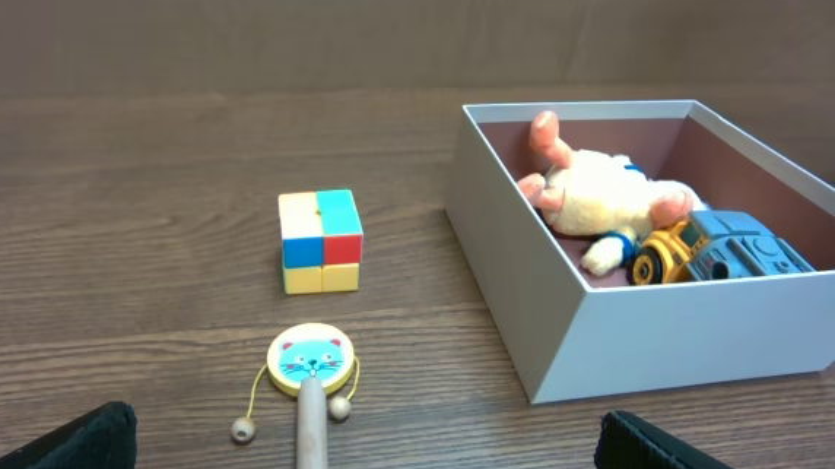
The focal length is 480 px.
1. Is the yellow cat-face rattle less than 400 mm from where the fingers end?
Yes.
2. Measured only along the gripper's pointing direction, how far away from the fingertips is the toy truck? In mm, please. Roughly is fine. Tell me briefly.
About 180 mm.
3. How far to the left or right of where the gripper is pointing is the cube at column 340, row 273? In mm, please. Roughly is fine. Answer in a sentence.
My estimate is 18 mm to the left.
4. Relative to the gripper, how far over to the left or right is the toy truck? In mm, please. Roughly is fine. Tell me briefly.
Around 204 mm to the right.
5. What advance is still needed to bring the fingertips level with the cube at column 340, row 273? In mm, please. Roughly is fine. Tell me briefly.
About 205 mm, forward only.
